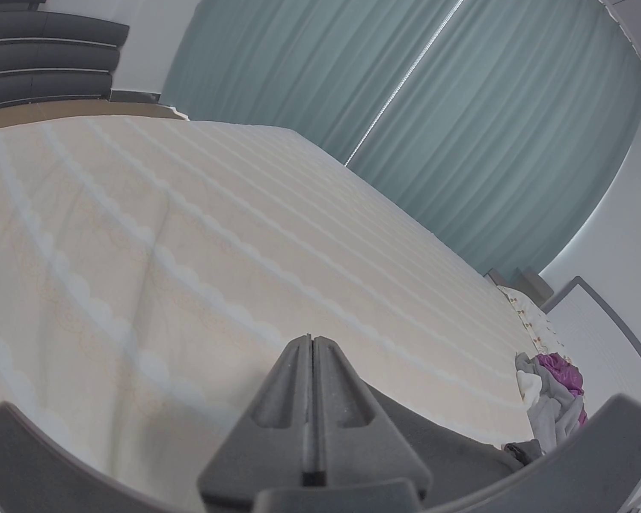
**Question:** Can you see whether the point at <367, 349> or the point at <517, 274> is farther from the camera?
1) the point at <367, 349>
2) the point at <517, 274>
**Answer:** 2) the point at <517, 274>

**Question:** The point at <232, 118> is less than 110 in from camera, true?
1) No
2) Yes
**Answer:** 2) Yes

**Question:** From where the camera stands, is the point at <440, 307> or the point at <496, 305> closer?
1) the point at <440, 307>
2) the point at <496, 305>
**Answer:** 1) the point at <440, 307>

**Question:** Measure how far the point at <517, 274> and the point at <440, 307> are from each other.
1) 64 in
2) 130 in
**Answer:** 1) 64 in

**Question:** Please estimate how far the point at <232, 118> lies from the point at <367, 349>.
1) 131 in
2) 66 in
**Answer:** 2) 66 in

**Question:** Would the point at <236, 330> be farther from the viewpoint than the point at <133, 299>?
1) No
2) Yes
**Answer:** 2) Yes

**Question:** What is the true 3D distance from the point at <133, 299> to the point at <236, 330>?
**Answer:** 3 in

